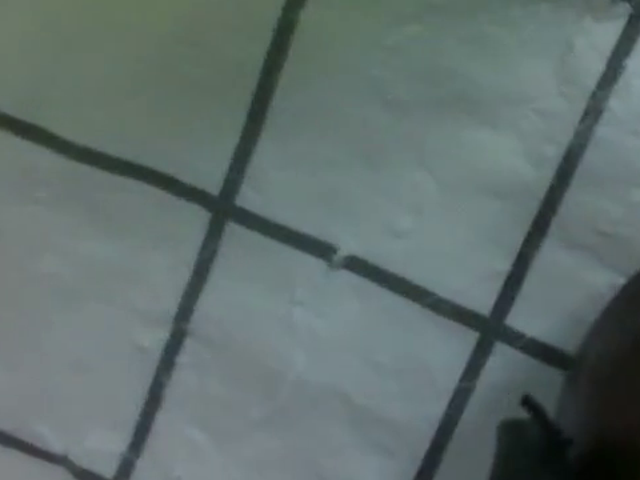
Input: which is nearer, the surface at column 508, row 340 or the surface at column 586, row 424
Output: the surface at column 586, row 424
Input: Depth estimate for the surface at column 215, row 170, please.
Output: 171 mm
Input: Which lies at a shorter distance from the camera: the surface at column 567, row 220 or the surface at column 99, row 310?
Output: the surface at column 567, row 220
